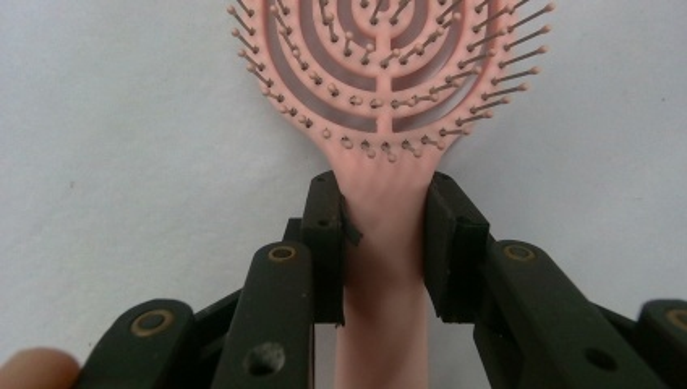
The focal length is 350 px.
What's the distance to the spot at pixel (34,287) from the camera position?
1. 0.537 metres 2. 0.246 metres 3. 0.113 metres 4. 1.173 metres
3. 0.113 metres

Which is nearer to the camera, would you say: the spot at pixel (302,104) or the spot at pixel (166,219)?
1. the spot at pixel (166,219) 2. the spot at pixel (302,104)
2. the spot at pixel (302,104)

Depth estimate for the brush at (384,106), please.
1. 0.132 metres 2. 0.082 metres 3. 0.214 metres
2. 0.082 metres

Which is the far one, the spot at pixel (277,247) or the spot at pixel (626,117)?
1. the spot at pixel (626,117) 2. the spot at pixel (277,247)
1. the spot at pixel (626,117)

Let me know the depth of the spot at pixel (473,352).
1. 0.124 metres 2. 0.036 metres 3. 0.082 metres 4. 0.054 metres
1. 0.124 metres

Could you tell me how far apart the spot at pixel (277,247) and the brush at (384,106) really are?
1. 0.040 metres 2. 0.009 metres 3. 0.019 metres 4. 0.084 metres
1. 0.040 metres

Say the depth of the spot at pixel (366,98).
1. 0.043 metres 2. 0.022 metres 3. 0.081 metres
3. 0.081 metres

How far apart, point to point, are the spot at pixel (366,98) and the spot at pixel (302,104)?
0.015 metres.

